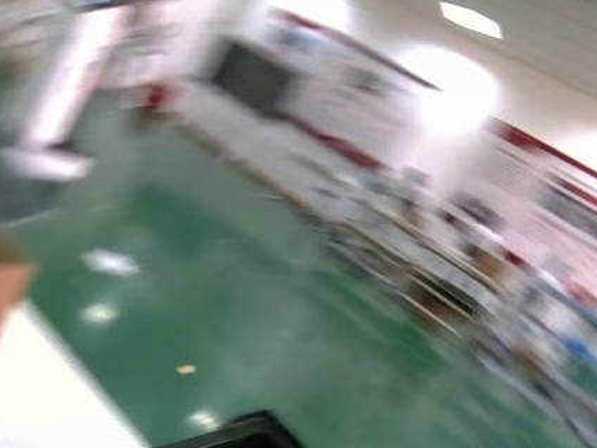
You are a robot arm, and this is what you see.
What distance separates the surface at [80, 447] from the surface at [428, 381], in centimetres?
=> About 410 cm, straight-line.
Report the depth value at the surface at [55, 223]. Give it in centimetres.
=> Roughly 292 cm.
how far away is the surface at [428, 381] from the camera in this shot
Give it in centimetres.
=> Looks like 436 cm.
